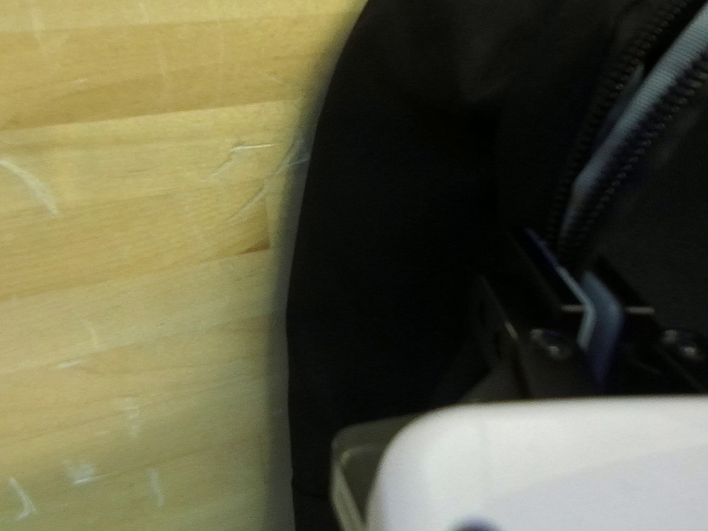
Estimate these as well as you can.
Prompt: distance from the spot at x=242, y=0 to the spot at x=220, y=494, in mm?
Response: about 200 mm

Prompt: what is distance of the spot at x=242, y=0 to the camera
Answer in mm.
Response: about 203 mm

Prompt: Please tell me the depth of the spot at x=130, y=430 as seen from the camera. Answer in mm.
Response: about 234 mm

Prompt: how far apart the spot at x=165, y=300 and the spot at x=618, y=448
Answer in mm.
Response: about 180 mm

